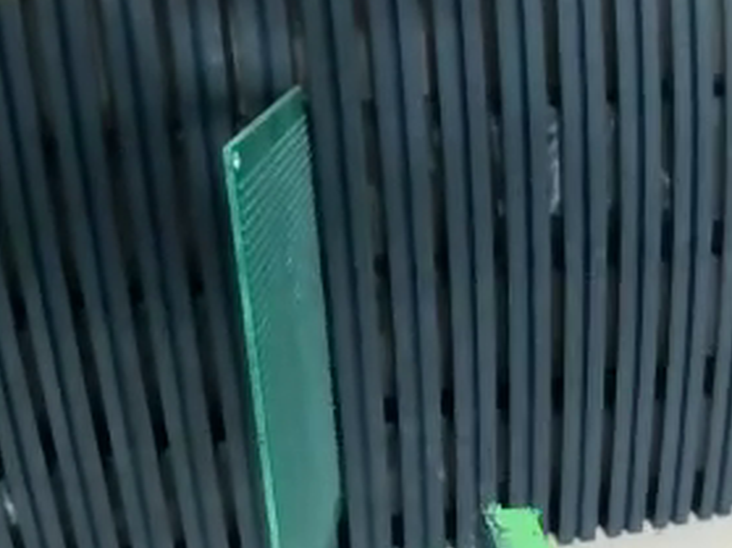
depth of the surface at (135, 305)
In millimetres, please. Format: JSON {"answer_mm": 244}
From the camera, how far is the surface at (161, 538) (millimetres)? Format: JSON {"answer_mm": 264}
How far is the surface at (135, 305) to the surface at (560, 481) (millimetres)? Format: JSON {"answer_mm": 135}
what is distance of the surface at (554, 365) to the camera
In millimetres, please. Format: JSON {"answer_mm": 265}
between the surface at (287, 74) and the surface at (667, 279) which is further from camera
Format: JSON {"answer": "surface at (667, 279)"}
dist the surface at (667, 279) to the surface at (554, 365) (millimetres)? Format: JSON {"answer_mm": 40}
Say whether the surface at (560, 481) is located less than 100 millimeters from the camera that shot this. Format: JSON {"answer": false}
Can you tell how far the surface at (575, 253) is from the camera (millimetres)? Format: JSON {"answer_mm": 251}
